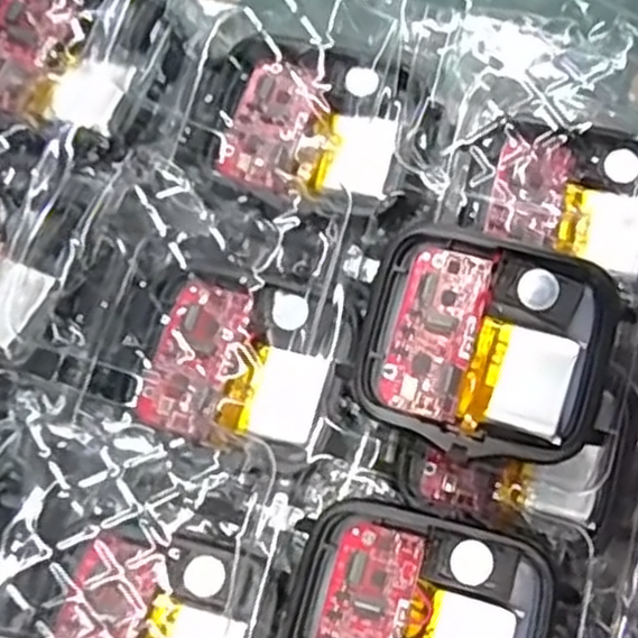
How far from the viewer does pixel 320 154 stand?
167 millimetres

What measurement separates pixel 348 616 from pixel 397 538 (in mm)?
15

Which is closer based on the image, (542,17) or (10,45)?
(542,17)

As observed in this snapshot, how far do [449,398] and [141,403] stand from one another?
6.0 centimetres

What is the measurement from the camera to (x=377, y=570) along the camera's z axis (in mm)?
136

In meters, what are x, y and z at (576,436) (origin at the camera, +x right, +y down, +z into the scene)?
(0.046, 0.021, 0.134)

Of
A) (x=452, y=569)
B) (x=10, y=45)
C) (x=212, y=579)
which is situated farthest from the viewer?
(x=10, y=45)

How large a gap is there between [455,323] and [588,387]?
2.6cm

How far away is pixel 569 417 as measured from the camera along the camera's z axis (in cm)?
13.5

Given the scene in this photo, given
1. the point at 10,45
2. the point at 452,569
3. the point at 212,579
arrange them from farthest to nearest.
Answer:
the point at 10,45
the point at 212,579
the point at 452,569

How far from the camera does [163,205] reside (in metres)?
0.166

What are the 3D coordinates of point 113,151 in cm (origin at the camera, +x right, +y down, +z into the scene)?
(-4.0, -3.3, 16.8)

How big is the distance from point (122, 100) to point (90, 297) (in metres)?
0.042

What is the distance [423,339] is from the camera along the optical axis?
0.141m

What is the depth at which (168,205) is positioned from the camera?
166mm

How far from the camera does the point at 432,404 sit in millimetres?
139

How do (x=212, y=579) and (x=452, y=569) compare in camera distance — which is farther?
(x=212, y=579)

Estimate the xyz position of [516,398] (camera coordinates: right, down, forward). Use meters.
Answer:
(0.035, 0.014, 0.138)

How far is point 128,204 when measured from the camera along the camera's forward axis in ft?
0.542

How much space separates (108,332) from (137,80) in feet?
0.172

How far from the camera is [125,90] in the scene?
0.561 feet

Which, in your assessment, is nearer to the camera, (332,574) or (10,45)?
(332,574)
